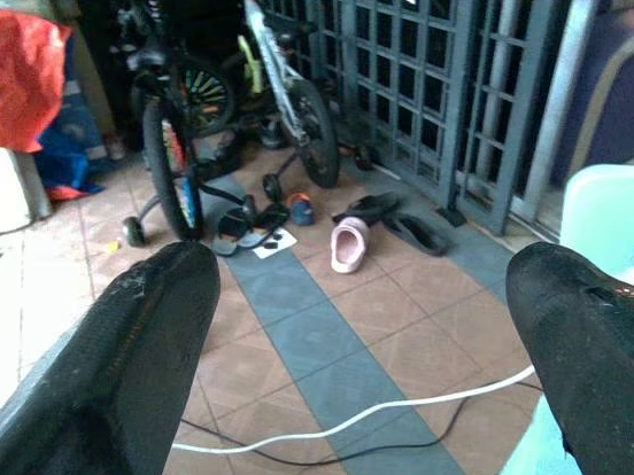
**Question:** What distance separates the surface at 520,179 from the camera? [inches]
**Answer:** About 51.3 inches from the camera.

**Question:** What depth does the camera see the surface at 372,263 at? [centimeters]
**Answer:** It's 126.8 centimeters away.

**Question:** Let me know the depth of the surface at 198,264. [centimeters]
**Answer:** The depth is 9.3 centimeters.

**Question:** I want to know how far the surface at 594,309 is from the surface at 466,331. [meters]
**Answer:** Just about 1.061 meters.

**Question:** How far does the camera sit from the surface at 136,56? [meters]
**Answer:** Depth: 1.287 meters.

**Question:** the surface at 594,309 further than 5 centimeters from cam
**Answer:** Yes

